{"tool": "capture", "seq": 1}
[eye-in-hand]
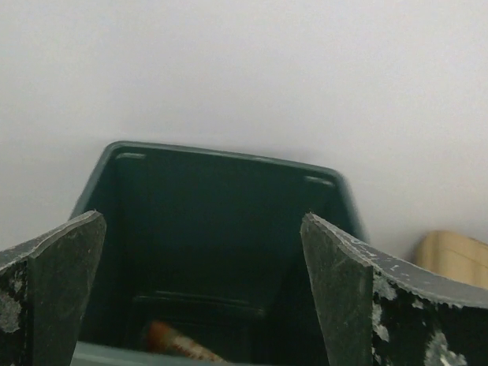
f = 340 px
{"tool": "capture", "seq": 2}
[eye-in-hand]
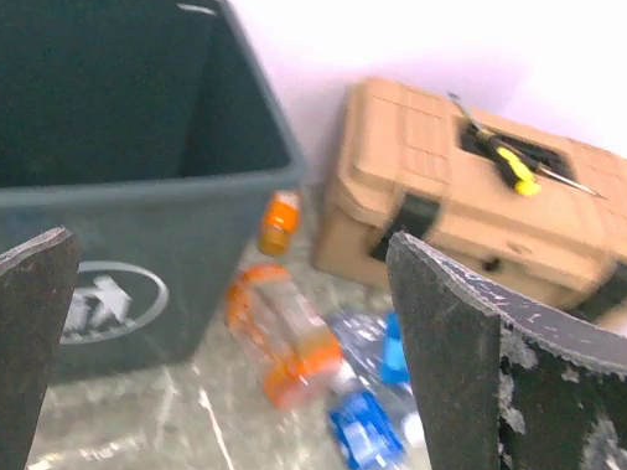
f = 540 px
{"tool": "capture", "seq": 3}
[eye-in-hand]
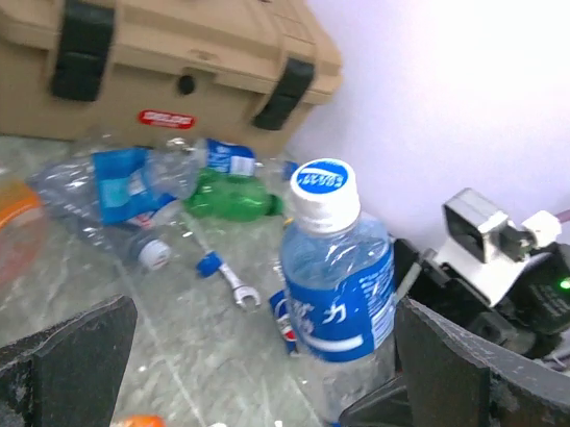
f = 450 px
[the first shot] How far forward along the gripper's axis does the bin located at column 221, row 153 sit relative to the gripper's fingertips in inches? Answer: Something like 9.0 inches.
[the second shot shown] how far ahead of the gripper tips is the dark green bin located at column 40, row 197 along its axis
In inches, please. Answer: The dark green bin located at column 40, row 197: 4.4 inches.
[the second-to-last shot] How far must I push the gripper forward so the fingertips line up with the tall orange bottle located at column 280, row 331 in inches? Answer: 6.0 inches.
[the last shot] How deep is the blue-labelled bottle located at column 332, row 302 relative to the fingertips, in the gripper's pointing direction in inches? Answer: 1.7 inches forward.
